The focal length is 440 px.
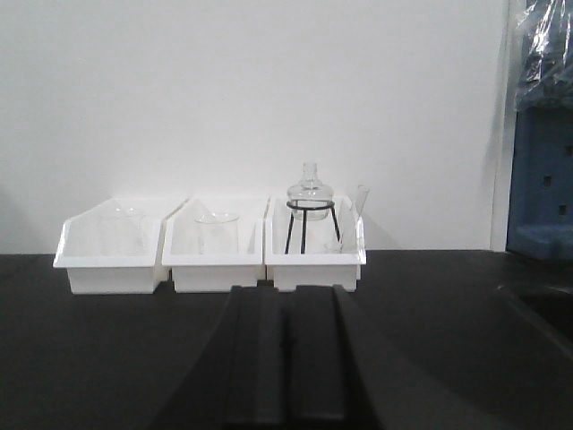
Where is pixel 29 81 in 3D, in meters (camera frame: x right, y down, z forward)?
(-0.481, -0.226, 0.837)

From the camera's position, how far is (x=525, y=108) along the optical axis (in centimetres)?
75.9

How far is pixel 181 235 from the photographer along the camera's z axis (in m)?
0.705

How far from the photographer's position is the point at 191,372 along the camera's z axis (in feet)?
0.271

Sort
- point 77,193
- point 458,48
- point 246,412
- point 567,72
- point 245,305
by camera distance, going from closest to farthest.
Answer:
point 246,412 → point 245,305 → point 567,72 → point 458,48 → point 77,193

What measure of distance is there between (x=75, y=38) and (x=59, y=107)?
0.426ft

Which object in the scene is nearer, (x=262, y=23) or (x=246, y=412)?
(x=246, y=412)

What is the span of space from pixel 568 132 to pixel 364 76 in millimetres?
389

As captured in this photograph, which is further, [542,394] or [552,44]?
[552,44]

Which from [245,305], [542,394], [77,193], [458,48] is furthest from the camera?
[77,193]

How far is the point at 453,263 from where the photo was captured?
80.8 cm

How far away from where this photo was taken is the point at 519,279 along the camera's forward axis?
0.731m

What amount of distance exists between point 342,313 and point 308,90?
0.772 meters

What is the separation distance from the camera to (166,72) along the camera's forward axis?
83.1cm

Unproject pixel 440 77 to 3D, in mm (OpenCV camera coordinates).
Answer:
(290, -231, 831)

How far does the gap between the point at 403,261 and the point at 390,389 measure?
782mm

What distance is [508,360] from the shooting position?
495mm

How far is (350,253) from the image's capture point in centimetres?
66.7

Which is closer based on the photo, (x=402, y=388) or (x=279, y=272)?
(x=402, y=388)

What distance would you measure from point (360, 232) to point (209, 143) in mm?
353

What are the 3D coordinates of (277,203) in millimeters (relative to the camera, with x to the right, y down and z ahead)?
(-15, 5, 852)

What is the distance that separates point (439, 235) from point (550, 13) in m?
0.434

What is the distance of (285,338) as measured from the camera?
0.303 feet
